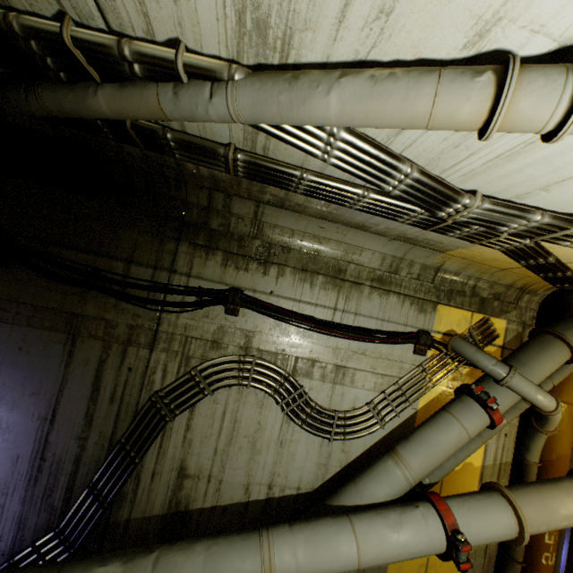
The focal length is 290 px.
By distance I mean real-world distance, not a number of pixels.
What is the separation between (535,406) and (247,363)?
4072 mm

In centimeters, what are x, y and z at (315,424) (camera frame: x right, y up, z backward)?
(43, -203, -420)

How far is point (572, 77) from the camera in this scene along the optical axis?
3.64 feet

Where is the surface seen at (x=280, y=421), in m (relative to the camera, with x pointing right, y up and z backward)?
(-0.09, -1.98, -4.20)

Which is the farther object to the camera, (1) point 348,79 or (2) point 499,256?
(2) point 499,256

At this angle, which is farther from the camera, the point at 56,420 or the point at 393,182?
the point at 56,420

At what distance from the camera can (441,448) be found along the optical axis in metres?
3.79

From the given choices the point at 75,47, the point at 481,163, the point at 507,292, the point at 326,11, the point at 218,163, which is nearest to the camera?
the point at 326,11

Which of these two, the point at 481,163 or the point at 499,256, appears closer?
the point at 481,163

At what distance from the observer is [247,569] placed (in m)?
2.91

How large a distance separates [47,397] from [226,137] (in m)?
3.99

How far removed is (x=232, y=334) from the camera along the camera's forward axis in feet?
13.5

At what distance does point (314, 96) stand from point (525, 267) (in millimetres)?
3765

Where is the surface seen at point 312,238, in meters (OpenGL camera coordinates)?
(0.38, 0.72, -4.29)

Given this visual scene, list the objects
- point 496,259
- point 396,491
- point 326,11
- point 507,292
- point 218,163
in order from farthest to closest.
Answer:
point 507,292 > point 496,259 > point 396,491 > point 218,163 > point 326,11

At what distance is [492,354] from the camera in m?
4.79

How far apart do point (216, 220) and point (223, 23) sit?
284cm

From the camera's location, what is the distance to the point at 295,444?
4.23 meters

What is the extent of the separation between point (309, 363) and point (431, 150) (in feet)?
10.4

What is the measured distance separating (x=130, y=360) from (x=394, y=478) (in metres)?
3.83

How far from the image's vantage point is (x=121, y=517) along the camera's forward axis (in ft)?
12.6

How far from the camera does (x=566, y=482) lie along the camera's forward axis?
12.4 feet

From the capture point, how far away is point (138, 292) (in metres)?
3.95
